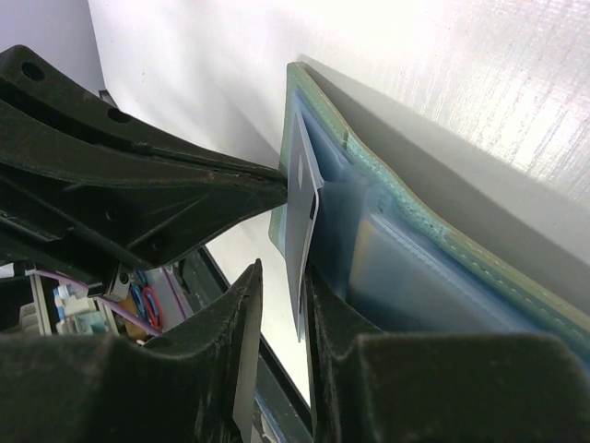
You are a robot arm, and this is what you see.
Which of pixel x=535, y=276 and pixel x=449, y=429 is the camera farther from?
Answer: Pixel x=535, y=276
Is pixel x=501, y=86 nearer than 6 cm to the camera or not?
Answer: No
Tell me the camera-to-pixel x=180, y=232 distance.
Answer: 18.1 cm
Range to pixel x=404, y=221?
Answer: 10.2 cm
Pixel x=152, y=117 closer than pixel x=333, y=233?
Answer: No
